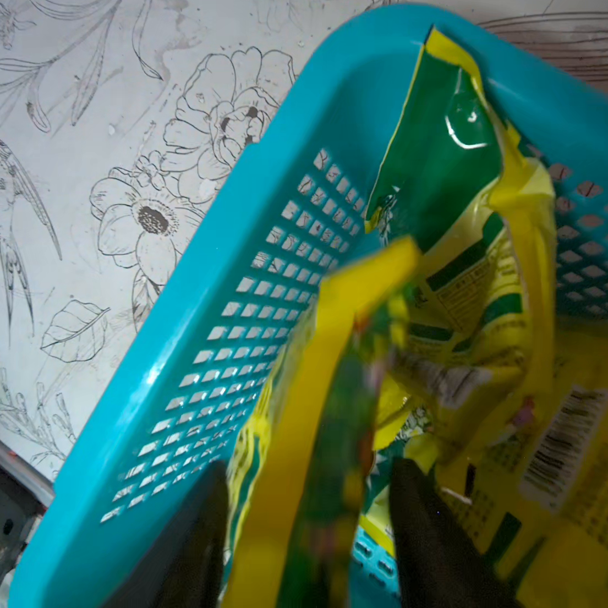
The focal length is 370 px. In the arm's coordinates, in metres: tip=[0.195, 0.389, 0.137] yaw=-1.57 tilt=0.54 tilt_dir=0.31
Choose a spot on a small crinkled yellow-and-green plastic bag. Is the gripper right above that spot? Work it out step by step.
Small crinkled yellow-and-green plastic bag: at (463, 193)
Spot straight below the gripper: (353, 372)
Offset right in the picture: about 0.043 m
Offset up in the picture: about 0.076 m
Picture right, in the arm's axes = (cos(yaw), sin(yaw)) = (cos(-1.57), sin(-1.57)) = (0.001, -1.000)
Picture up, in the arm's axes = (-sin(yaw), cos(yaw)) = (1.000, 0.001)
Move = offset right * picture right + offset up * picture up = 0.043 * (0.001, -1.000) + 0.076 * (1.000, 0.001) = (0.076, -0.043) m
Target = tip + move = (0.195, 0.389) + (0.076, -0.043) = (0.271, 0.346) m
Distance to move = sqrt(0.076^2 + (-0.043)^2) = 0.087 m
Lined up (within 0.02 m)? 0.087 >= 0.02, so no
